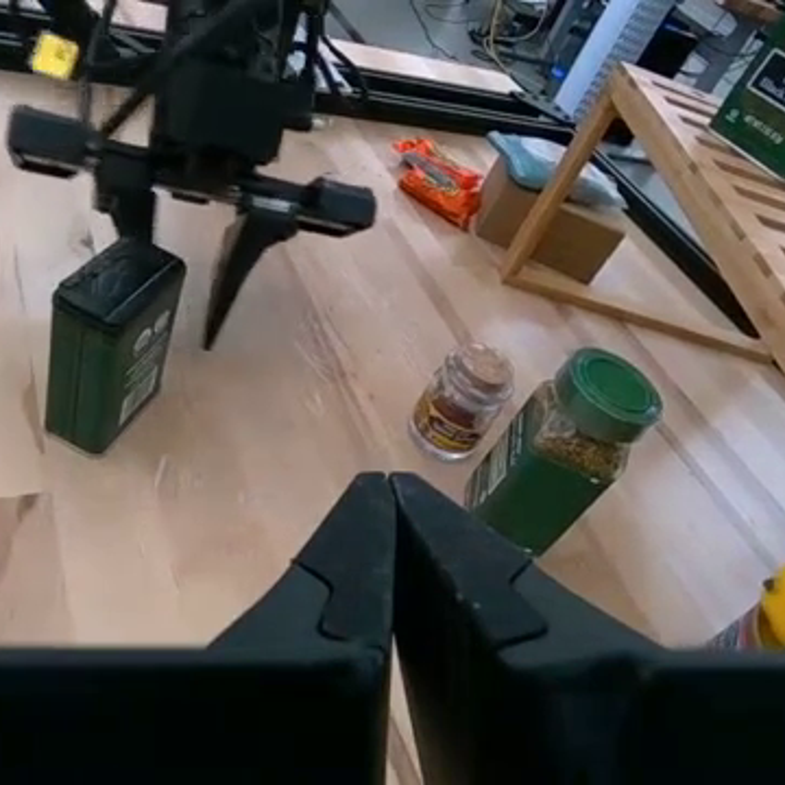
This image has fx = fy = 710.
### If the robot kept only the right half of the image, would the green jar at (554,461) still be visible?
1) no
2) yes
2

### On a centred gripper, which side is a bumper pad against the green jar at (554,461) least needed, left or right?
1) left
2) right
1

